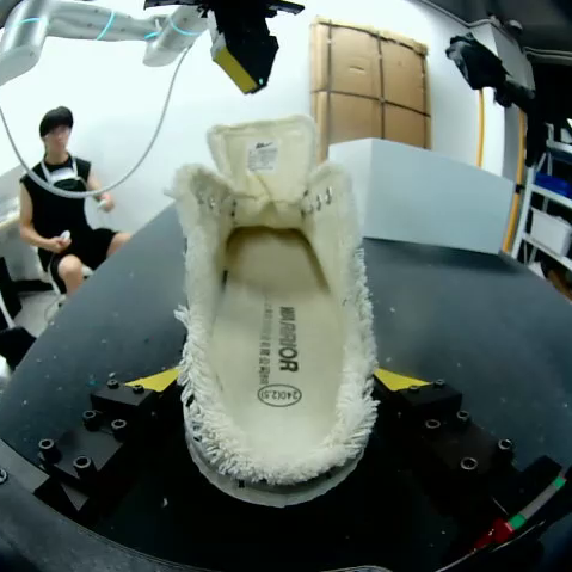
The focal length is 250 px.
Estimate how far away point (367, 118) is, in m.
1.189
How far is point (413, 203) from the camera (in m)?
0.317
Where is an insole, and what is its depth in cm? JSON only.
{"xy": [276, 336], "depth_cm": 12.8}
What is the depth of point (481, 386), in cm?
11.1
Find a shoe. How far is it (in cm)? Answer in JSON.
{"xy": [280, 363], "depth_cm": 11.3}
